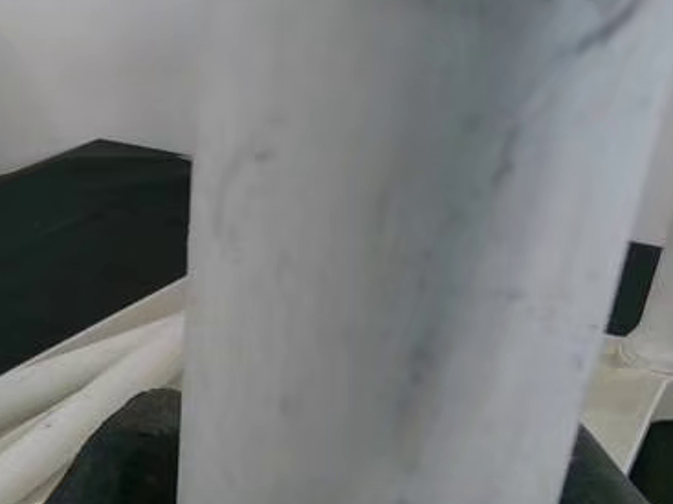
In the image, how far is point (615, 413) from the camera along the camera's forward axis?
47.8cm

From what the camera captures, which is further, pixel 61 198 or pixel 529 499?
pixel 61 198

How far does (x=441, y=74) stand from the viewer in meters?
0.056

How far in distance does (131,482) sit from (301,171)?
32 millimetres

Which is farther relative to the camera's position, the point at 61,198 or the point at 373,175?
the point at 61,198

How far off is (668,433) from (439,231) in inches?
19.66

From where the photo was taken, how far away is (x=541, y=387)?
0.058 metres

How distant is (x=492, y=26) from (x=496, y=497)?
0.034 metres

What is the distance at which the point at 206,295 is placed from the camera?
6.1 cm

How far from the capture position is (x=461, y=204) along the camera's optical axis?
0.190ft

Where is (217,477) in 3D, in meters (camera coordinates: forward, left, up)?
(0.056, 0.009, -0.018)

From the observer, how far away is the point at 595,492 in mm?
68

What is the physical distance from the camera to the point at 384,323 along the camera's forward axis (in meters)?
0.057

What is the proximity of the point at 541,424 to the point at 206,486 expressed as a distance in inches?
1.04

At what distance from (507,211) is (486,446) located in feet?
0.058

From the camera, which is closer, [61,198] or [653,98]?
[653,98]

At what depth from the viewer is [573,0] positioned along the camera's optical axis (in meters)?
0.056

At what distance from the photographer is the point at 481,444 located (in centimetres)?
5.5

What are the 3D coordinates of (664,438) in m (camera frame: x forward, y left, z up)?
(0.490, -0.210, -0.121)

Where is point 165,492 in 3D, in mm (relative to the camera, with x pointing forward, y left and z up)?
(66, 16, -22)

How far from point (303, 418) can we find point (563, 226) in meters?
0.025
